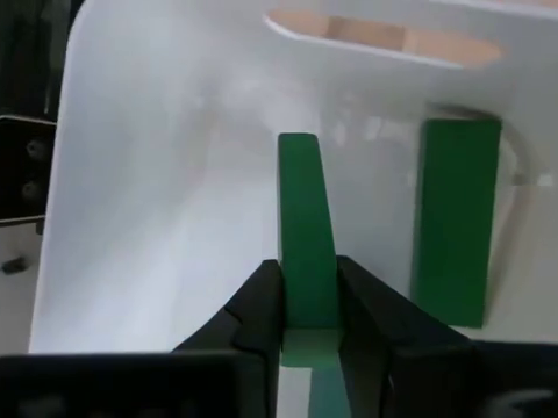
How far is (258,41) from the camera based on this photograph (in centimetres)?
15.6

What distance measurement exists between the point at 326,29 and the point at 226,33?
0.041 metres

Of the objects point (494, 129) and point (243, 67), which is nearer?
point (494, 129)

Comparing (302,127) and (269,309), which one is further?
(302,127)

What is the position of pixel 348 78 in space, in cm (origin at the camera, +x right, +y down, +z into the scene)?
(2.8, -5.2, 15.1)

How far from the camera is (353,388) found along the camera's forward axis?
7.5cm

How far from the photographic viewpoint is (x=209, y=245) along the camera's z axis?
0.562 ft

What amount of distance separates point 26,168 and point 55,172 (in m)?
0.059

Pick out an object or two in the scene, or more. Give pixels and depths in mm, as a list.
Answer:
- green bar (307,233): 99 mm
- white tray (158,152): 157 mm

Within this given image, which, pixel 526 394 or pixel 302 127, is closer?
pixel 526 394

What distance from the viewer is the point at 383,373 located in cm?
6.1

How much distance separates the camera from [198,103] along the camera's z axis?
0.537 ft

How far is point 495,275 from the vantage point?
0.484ft

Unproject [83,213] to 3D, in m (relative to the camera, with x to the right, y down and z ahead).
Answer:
(-0.060, 0.001, 0.113)

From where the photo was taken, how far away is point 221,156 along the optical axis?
0.542ft

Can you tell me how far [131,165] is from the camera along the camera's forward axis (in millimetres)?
134

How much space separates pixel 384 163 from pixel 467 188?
0.104ft

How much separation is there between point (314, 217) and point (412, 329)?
44mm
